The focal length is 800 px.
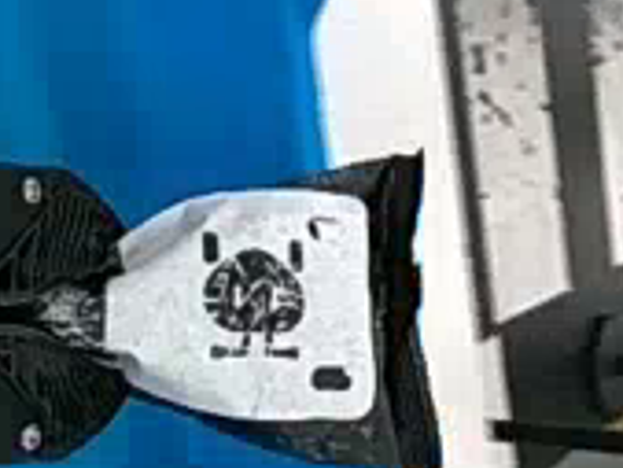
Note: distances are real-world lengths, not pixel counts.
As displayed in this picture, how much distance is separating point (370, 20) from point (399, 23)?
2.4cm

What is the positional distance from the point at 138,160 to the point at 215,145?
0.116 ft

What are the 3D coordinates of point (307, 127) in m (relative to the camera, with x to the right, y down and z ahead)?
(-0.001, -0.035, 0.268)

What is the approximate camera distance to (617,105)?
2485 millimetres

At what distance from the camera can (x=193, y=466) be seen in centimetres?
30.6

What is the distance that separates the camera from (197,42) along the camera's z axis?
0.932 feet

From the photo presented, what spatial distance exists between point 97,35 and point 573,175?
82.70 inches

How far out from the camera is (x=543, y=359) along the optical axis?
2057mm

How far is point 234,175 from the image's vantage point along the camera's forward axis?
0.284 metres

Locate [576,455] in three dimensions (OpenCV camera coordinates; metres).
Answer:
(0.746, 0.621, 2.141)

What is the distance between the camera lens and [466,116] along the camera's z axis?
6.037 ft

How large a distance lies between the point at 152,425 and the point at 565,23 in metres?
2.194

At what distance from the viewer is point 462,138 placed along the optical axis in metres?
1.827

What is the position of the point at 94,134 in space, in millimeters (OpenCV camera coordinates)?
(-80, -36, 309)

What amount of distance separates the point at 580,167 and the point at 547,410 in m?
0.713

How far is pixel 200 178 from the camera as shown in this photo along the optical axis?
0.291m

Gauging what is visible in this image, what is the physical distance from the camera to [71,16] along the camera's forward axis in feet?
0.993

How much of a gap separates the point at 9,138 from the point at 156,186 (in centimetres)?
5.3
